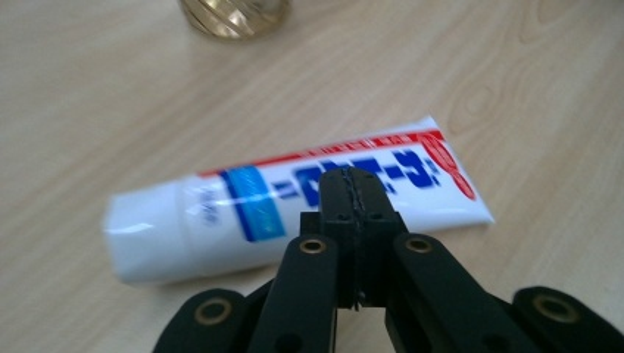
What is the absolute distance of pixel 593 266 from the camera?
14.5 cm

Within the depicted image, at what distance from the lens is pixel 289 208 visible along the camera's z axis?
122mm

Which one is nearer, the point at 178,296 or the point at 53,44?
the point at 178,296

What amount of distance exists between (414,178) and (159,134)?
0.132 m

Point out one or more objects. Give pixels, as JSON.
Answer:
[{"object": "tube", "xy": [295, 206]}]

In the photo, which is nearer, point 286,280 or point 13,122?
point 286,280

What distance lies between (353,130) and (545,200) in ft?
0.338

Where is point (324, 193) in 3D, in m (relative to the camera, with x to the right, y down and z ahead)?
(0.003, 0.005, 0.090)

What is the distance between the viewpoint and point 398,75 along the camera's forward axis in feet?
0.636

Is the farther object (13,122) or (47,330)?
(13,122)

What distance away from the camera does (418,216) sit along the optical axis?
14.1cm

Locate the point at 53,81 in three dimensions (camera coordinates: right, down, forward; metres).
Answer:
(-0.149, -0.055, 0.183)

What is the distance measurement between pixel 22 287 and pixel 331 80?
179mm

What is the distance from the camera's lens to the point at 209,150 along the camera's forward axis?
0.166m

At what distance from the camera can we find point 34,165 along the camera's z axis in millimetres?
159

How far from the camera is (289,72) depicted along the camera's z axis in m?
0.192

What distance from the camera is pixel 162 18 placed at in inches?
8.24

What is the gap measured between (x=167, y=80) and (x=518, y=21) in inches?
9.33
